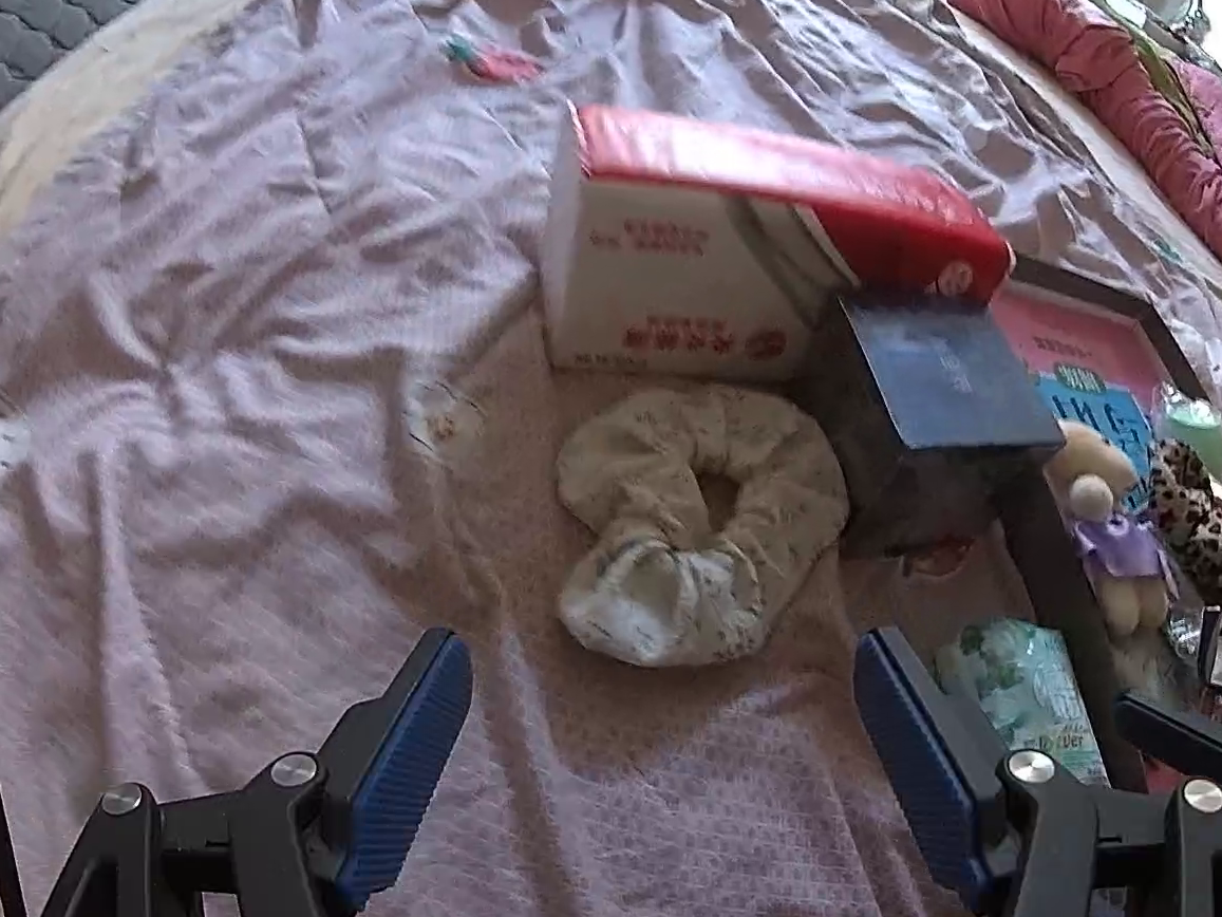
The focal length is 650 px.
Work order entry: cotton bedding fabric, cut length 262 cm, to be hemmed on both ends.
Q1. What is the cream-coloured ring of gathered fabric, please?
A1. A scrunchie

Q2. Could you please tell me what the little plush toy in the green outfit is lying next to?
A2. Its outfit is purple, not green; it's by the leopard-print item.

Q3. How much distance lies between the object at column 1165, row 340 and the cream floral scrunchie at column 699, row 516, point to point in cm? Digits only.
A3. 38.4

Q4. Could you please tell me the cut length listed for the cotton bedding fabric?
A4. 262 cm

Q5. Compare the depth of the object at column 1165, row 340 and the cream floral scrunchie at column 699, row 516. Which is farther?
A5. object at column 1165, row 340

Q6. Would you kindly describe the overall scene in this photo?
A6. A gripper with blue ribbed pads reaches over a wrinkled pinkish-purple cloth. A ring of gathered fabric lies in the middle, with a red and white package and a dark box behind it. Off to the right are a dark-edged container, a small plush toy and several other small items.

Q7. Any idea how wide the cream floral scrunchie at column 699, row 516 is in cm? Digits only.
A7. 8.6

